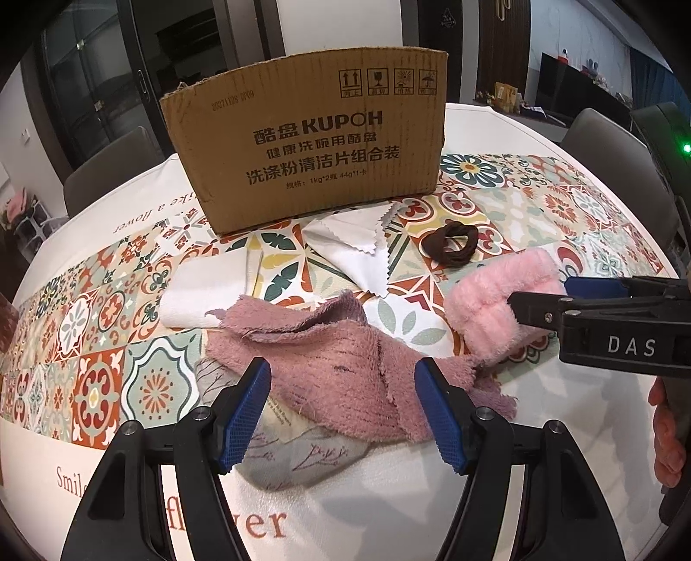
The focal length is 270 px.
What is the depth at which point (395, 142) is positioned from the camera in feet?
0.646

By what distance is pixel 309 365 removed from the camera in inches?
5.35

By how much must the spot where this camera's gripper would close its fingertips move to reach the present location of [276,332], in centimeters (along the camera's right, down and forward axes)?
(-3.6, -1.4, 1.0)

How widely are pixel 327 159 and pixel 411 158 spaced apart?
0.251 feet

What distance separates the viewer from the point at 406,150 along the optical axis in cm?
20.5

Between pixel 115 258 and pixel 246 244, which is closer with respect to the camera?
pixel 246 244

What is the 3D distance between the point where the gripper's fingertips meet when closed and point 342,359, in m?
0.002

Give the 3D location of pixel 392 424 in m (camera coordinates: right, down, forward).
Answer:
(0.025, 0.066, 0.121)

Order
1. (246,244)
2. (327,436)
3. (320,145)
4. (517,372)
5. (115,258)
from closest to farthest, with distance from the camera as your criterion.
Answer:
(327,436), (517,372), (320,145), (246,244), (115,258)

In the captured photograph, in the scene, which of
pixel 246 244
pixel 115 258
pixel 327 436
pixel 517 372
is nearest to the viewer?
pixel 327 436

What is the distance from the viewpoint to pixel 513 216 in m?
0.229

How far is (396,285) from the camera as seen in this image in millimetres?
191

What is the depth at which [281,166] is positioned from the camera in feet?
0.646

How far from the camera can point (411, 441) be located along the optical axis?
12.7 centimetres

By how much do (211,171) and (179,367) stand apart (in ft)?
0.515

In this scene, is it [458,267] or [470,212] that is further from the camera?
[470,212]

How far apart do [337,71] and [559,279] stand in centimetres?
21.0

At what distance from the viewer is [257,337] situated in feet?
0.452

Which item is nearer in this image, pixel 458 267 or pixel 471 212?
pixel 458 267

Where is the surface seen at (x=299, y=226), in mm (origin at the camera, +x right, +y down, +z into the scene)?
(-39, -62, 239)

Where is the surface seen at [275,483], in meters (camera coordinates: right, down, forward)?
(-0.032, 0.090, 0.099)

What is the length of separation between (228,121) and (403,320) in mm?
193

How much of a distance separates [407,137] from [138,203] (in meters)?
0.442

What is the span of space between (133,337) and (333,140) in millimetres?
243

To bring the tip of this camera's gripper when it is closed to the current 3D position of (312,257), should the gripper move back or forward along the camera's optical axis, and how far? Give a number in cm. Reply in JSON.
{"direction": "forward", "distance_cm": 8.5}

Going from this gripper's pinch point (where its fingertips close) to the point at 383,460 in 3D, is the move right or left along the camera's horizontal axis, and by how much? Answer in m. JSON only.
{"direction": "right", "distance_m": 0.023}

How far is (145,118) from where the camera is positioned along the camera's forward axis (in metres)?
0.913
